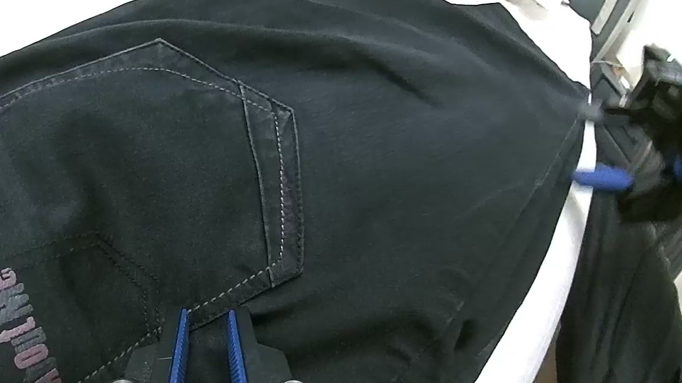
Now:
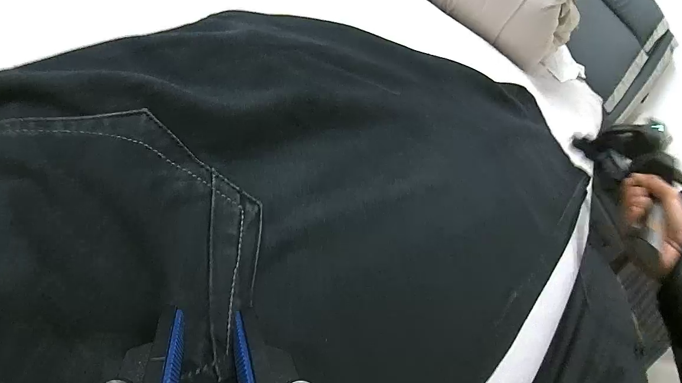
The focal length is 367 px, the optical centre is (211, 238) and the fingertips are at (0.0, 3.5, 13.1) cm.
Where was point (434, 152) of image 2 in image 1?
[442, 70]
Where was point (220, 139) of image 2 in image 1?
[239, 54]
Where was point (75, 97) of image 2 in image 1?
[90, 48]
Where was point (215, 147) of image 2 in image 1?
[237, 61]
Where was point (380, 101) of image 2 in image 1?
[383, 26]
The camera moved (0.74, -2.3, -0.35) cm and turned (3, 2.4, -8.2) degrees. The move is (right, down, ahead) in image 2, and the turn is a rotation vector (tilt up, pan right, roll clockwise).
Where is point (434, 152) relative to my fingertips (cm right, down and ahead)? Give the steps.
In image 1: (442, 70)
Lens distortion: too large to triangulate
Estimated depth ≈ 18.3 cm
Right of the camera ≈ 13.2 cm
Down from the camera ≈ -5.0 cm
From the fingertips = (right, down, depth) - fingertips = (13.2, -5.0, 18.3) - (0.0, 3.5, 13.1) = (13.2, -8.5, 5.2) cm
Between the fingers? no
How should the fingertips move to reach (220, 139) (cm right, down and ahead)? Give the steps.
In image 1: (239, 54)
Lens distortion: too large to triangulate
Estimated depth ≈ 14.8 cm
Right of the camera = (x - centre x) × depth / focal length = (220 - 211) × 14.8 / 367 = 0.4 cm
Down from the camera = (y - centre y) × depth / focal length = (139 - 238) × 14.8 / 367 = -4.0 cm
From the fingertips = (right, down, depth) - fingertips = (0.4, -4.0, 14.8) - (0.0, 3.5, 13.1) = (0.4, -7.5, 1.7) cm
Between the fingers? no
